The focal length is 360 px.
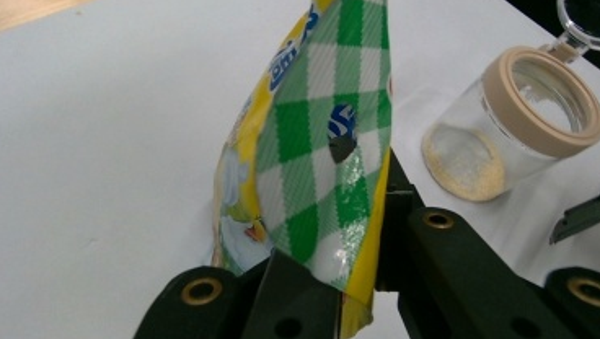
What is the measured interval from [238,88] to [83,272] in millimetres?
159

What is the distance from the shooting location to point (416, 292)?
0.075 m

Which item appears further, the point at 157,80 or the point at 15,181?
the point at 157,80

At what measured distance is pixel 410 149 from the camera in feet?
0.951

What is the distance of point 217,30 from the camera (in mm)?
299

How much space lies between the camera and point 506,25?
40.8cm

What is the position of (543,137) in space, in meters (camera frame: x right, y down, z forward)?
(0.143, -0.019, 0.199)

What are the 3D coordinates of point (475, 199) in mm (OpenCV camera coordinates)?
(141, 24, 278)

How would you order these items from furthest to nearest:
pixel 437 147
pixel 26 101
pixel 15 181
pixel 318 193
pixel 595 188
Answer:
pixel 595 188 → pixel 437 147 → pixel 26 101 → pixel 15 181 → pixel 318 193

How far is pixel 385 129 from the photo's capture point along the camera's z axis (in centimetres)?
7.2

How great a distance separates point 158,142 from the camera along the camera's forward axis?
242 millimetres

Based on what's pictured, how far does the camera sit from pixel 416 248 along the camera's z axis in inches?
2.75

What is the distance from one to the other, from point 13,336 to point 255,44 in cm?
24.5

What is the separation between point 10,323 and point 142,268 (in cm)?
6.1

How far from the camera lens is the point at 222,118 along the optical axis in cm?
26.1

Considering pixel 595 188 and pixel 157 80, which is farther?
pixel 595 188

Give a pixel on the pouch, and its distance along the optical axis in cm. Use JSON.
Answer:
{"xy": [315, 142], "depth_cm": 6.9}

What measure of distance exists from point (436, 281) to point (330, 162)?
1.13 inches
